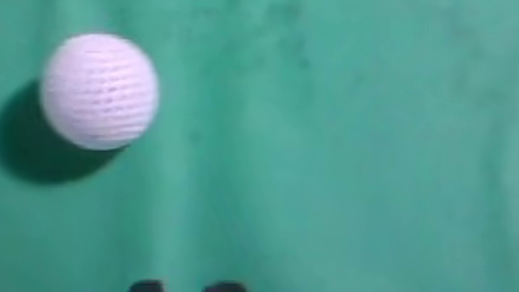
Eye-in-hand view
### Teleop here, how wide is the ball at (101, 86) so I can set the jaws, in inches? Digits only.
1.5

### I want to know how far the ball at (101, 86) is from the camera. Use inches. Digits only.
10.6

